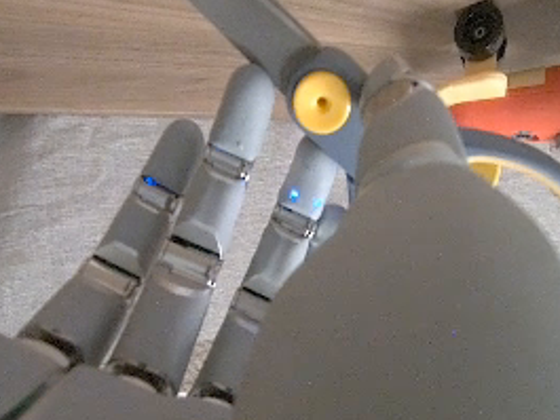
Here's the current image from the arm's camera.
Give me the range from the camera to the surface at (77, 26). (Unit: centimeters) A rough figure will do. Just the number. 41
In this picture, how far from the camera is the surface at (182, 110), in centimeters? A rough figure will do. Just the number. 56
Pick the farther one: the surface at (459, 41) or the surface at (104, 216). surface at (104, 216)
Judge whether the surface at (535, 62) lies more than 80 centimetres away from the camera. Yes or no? no
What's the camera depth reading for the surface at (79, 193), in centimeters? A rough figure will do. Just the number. 53
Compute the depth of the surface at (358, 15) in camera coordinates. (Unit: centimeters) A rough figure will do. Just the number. 43
